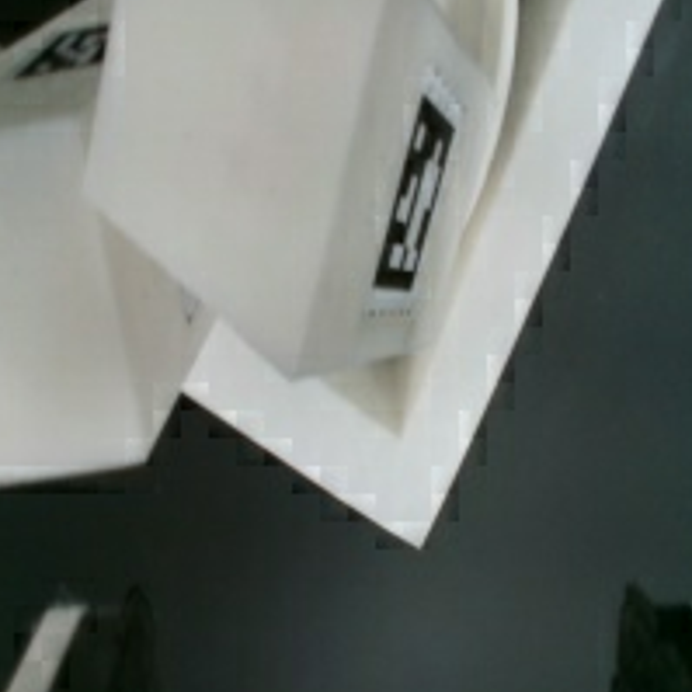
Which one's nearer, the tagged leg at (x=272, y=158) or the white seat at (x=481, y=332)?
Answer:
The tagged leg.
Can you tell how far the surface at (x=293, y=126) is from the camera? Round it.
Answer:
8 centimetres.
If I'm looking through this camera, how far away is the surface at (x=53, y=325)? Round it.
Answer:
9 centimetres.
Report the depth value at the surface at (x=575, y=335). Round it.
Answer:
20 centimetres.
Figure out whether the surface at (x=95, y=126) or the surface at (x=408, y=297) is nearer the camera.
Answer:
The surface at (x=95, y=126).
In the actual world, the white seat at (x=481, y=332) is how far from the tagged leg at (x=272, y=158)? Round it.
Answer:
10 centimetres.
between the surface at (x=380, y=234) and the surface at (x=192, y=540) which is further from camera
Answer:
The surface at (x=192, y=540).
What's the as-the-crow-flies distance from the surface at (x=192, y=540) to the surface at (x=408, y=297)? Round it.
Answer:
13 centimetres.
